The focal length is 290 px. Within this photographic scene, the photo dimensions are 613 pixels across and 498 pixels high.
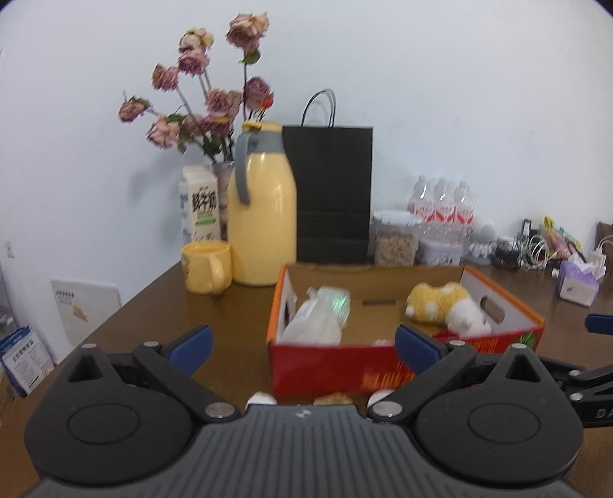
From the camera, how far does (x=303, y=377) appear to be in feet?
0.826

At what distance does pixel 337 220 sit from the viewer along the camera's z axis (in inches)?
25.86

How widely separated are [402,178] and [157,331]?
68.1 centimetres

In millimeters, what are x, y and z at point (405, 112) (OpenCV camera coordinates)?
(274, -391, 675)

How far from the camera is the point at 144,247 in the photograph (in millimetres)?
812

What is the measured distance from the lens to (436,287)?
18.56 inches

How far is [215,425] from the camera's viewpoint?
0.172 feet

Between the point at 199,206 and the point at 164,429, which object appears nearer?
the point at 164,429

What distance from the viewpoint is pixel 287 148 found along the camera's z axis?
24.73 inches

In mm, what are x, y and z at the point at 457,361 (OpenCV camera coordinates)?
(50, 35, 80)

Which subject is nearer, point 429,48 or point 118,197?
point 429,48

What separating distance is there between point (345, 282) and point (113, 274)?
833 mm

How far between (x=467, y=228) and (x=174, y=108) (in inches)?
35.45

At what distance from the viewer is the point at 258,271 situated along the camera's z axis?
0.540 meters

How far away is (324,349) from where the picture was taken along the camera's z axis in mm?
240

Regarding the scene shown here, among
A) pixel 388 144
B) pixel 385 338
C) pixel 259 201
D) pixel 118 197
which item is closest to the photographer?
pixel 385 338

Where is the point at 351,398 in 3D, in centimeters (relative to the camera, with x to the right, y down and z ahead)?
(4.7, 14.2, 26.0)

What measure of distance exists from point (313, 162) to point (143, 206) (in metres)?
0.542

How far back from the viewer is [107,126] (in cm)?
70.2

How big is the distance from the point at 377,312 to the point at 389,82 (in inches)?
23.97

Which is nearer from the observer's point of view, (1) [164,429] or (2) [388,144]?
(1) [164,429]

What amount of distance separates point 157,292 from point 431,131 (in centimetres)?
78.3

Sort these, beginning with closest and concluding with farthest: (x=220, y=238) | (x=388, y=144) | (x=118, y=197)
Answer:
1. (x=220, y=238)
2. (x=388, y=144)
3. (x=118, y=197)
